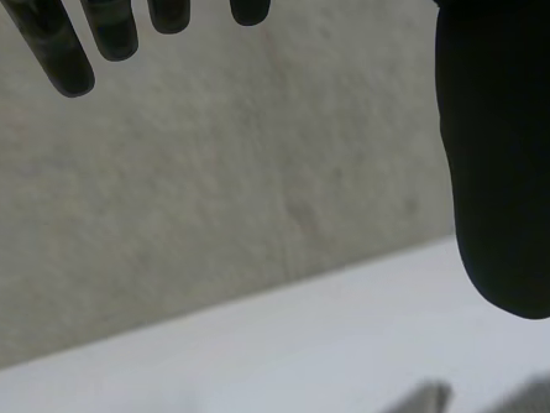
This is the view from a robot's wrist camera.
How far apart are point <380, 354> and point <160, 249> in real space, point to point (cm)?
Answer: around 33.0 centimeters
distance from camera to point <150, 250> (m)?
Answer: around 0.671 meters
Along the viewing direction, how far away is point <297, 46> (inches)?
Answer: around 26.7 inches
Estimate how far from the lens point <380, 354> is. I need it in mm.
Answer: around 511 millimeters
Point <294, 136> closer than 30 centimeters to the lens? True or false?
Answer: false
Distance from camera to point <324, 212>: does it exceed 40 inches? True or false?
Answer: false
